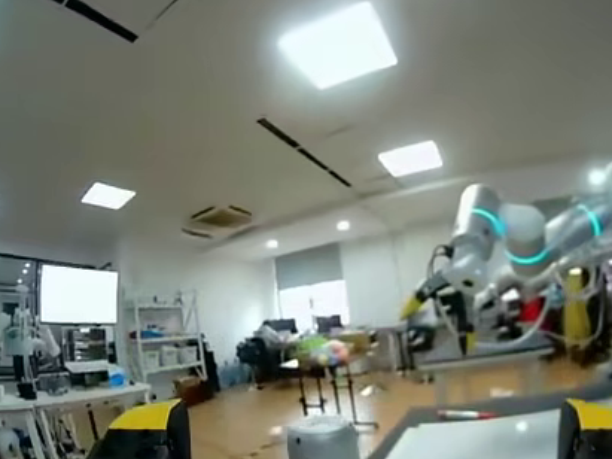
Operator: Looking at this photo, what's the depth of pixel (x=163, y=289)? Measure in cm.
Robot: About 465.7 cm from the camera.
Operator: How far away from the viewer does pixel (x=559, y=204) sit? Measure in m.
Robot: It's roughly 3.994 m from the lens.
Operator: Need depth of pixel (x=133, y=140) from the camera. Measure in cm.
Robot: About 242.8 cm from the camera.
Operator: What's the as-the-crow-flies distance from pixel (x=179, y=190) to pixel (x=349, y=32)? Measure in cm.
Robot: I get 258.3 cm.
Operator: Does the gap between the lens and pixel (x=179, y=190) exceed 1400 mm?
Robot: Yes
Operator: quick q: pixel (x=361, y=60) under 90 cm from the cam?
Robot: No
